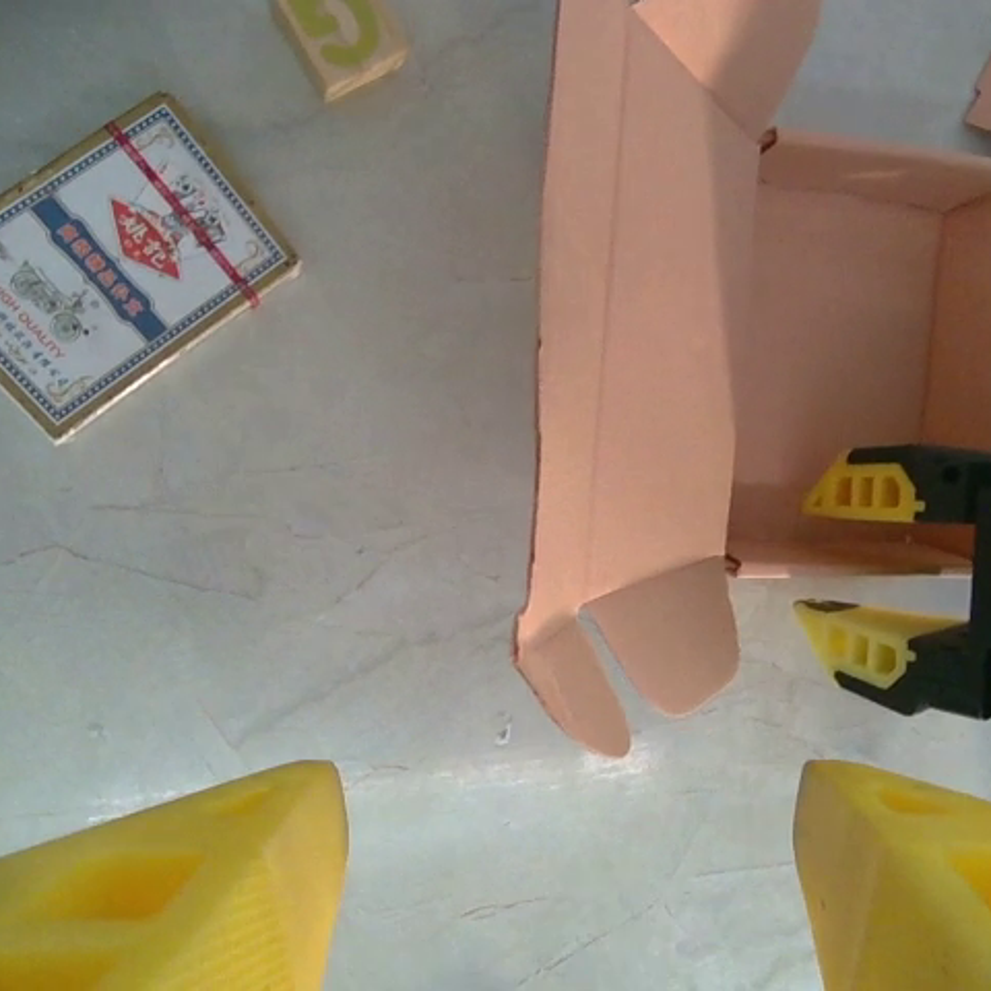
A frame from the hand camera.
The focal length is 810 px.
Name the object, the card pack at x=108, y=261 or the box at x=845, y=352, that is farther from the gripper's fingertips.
The box.
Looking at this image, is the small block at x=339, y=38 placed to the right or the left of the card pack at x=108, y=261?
Right.
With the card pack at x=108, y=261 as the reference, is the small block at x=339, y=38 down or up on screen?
Up.
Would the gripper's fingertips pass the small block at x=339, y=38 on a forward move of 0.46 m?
Yes.
